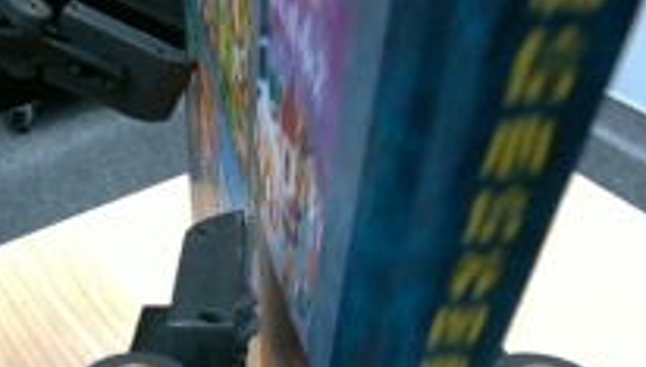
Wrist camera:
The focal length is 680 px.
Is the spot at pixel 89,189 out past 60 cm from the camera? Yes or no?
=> Yes
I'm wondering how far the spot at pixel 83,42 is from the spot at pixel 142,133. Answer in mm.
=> 1495 mm
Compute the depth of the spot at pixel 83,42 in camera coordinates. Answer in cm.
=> 18.5 cm
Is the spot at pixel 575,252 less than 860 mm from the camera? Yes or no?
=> Yes
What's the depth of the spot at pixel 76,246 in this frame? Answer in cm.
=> 43.8 cm
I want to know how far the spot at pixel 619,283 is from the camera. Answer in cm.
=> 44.6 cm
